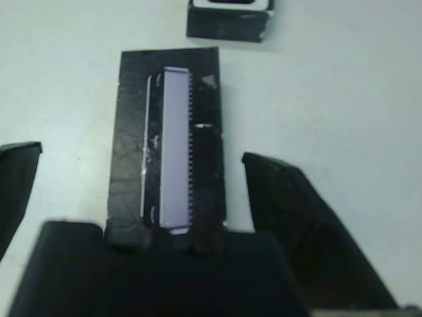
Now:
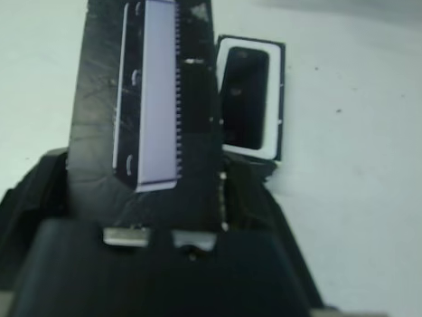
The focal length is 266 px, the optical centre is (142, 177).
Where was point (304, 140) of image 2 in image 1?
[299, 3]
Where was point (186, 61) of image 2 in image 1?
moved
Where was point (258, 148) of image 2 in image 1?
[250, 5]
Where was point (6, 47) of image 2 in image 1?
out of view
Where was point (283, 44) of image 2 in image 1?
out of view
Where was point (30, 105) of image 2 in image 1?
[26, 6]
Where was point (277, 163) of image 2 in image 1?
[268, 16]
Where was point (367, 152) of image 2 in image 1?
[362, 8]
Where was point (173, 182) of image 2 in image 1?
moved
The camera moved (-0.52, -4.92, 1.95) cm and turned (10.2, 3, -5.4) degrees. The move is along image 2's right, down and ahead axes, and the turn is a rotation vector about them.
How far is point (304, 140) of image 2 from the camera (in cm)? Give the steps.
Same point in image 1: (299, 3)
Lens distortion: small
With the camera's turn undone = (299, 3) rotated by (-10.2, -3, 5.4) degrees = (280, 80)
Disparity in y = 80 - 140 = -60 px
Pixels from centre = 80 - 177 = -97 px
Depth = (focal length * move down - pixels from centre * move ahead) / disparity = (266 * (-4.92) - (-97) * 1.95) / (-60) = (-1308.72 - (-189.15)) / (-60) = -1119.57 / (-60) = 18.7 cm
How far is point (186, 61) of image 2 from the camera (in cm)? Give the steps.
Same point in image 1: it moved, so can't triangulate
Depth: about 11.0 cm
